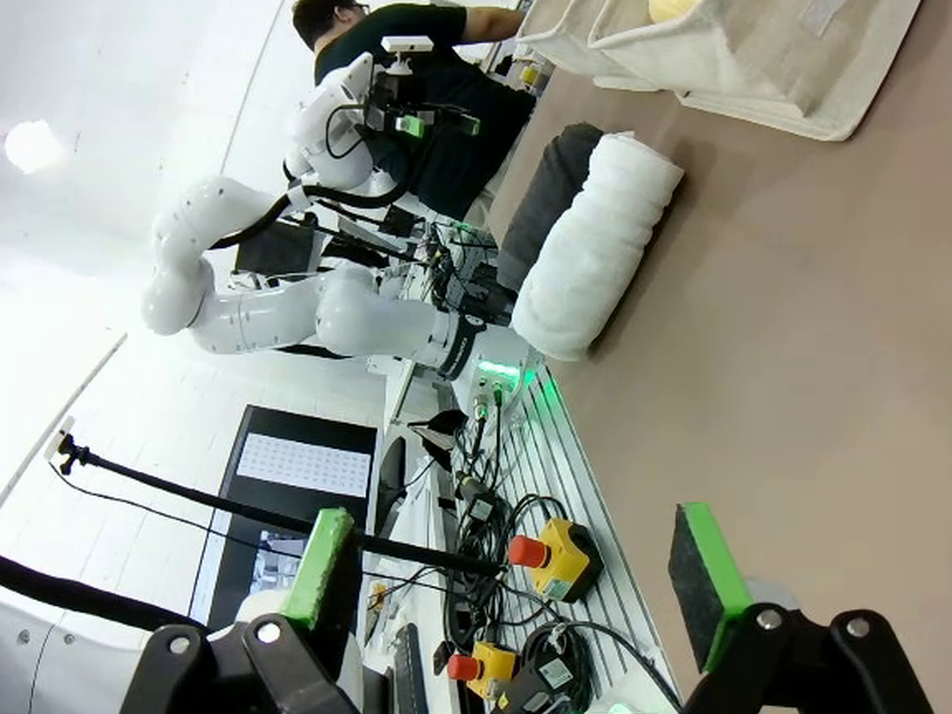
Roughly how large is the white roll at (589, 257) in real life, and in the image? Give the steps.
True size ~ 20.8 cm
Endpoints: (539, 351), (649, 148)
Apparent size = sqrt((649 - 539)**2 + (351 - 148)**2) = 231 px
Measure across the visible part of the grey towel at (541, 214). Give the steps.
True size ~ 21.7 cm
Endpoints: (507, 286), (585, 123)
Apparent size = sqrt((585 - 507)**2 + (286 - 123)**2) = 181 px
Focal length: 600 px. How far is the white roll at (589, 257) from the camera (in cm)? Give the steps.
Distance = focal length * true size / apparent size = 600 * 20.8 / 231 = 54.0 cm
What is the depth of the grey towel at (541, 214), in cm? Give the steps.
Distance = focal length * true size / apparent size = 600 * 21.7 / 181 = 71.9 cm
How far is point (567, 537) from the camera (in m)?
0.716
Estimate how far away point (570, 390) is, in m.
0.603
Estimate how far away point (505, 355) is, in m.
1.106
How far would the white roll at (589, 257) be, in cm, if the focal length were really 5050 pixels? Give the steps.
Distance = focal length * true size / apparent size = 5050 * 20.8 / 231 = 454.7 cm
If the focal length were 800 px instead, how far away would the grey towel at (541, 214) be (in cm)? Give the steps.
Distance = focal length * true size / apparent size = 800 * 21.7 / 181 = 95.9 cm
